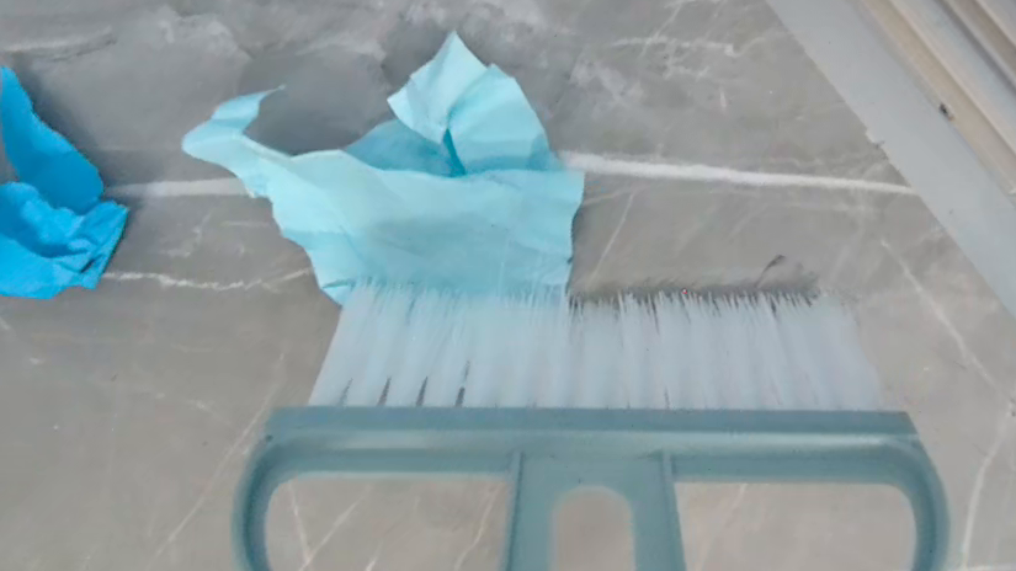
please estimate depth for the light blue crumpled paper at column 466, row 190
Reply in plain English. About 0.175 metres from the camera.
